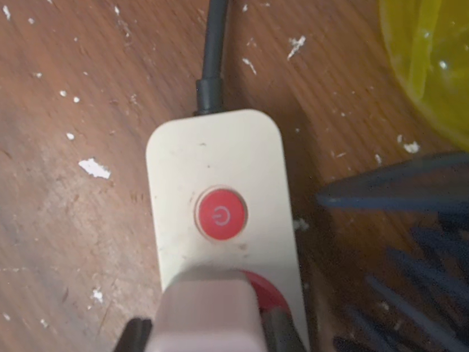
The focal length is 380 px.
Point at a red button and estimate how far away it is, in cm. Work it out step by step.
Position in the image: (222, 216)
Endpoints: (202, 195), (239, 232)
Apparent size = sqrt((239 - 202)^2 + (232 - 195)^2) = 52 px
True size ≈ 1.4 cm
Depth = focal length * true size / apparent size = 380 * 1.4 / 52 = 10.2 cm
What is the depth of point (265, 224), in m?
0.107
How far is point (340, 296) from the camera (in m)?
0.131
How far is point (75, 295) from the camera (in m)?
0.144
